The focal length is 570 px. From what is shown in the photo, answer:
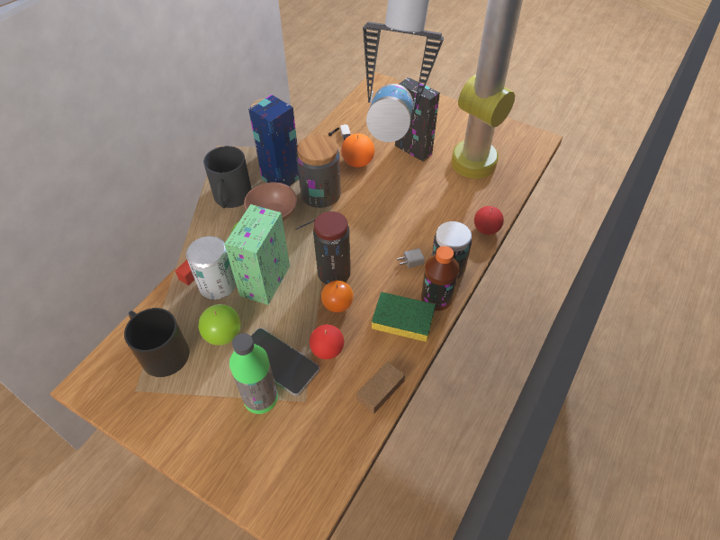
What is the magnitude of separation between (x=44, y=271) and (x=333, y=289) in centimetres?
68.4

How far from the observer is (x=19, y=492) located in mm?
1566

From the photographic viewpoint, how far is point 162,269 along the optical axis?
163.5cm

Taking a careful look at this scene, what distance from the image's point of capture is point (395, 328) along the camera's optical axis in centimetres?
104.8

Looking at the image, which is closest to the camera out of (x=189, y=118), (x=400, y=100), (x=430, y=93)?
(x=400, y=100)

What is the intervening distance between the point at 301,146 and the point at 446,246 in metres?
0.37

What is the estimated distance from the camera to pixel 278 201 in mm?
1263

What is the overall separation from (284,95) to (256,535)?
4.429 ft

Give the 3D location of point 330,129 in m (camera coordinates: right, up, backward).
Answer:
(-0.073, 0.350, -1.425)

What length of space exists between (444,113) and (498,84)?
0.33 m

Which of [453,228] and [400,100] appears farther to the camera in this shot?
[453,228]

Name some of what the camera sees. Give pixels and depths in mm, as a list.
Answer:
- box [380, 387]: 972 mm
- can [211, 267]: 1032 mm
- jar [319, 171]: 1169 mm
- sponge [403, 316]: 1055 mm

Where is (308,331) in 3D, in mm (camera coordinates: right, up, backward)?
(-96, -115, -1069)

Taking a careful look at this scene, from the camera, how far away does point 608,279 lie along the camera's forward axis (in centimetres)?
57.6

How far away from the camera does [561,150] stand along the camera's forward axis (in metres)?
2.40

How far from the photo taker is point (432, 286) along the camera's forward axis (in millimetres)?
1043

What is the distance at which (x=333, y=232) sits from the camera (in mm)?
1015
